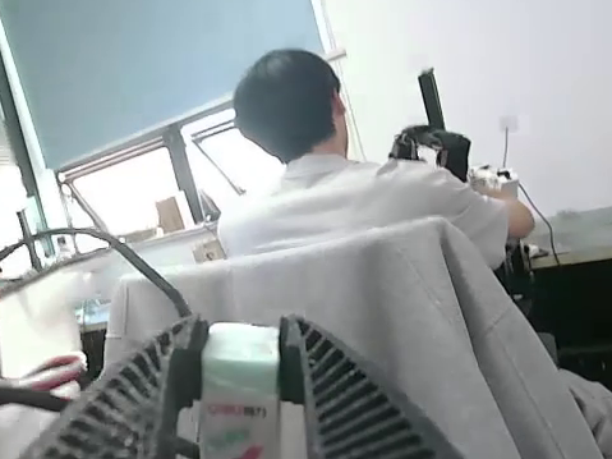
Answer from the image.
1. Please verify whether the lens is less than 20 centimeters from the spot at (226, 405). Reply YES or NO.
YES.
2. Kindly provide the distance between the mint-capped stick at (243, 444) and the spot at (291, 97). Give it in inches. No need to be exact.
~29 inches
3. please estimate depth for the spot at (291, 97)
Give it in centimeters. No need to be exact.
Looks like 83 centimeters.
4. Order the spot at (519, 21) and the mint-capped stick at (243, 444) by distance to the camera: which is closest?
The mint-capped stick at (243, 444) is closer.
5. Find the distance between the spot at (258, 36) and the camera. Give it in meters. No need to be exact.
Roughly 2.26 meters from the viewpoint.
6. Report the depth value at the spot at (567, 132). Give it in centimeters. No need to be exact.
169 centimeters, roughly.
